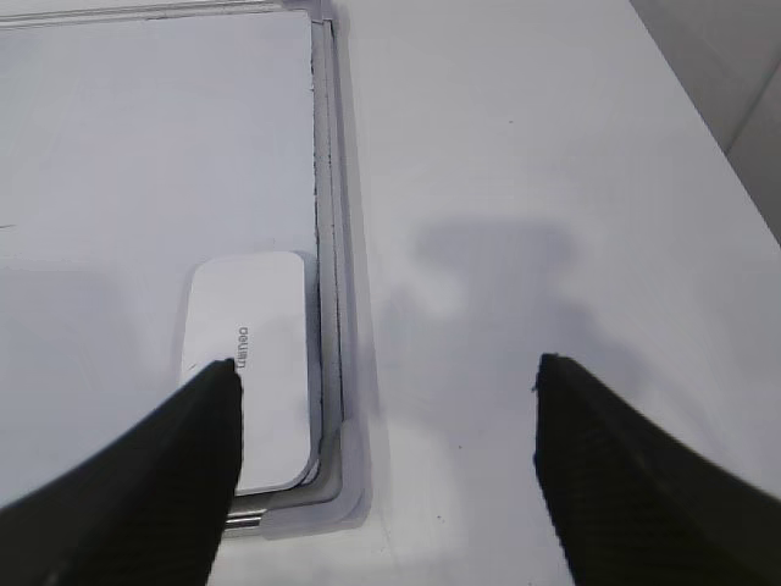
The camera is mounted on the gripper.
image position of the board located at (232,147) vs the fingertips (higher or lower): higher
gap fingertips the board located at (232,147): 36 cm
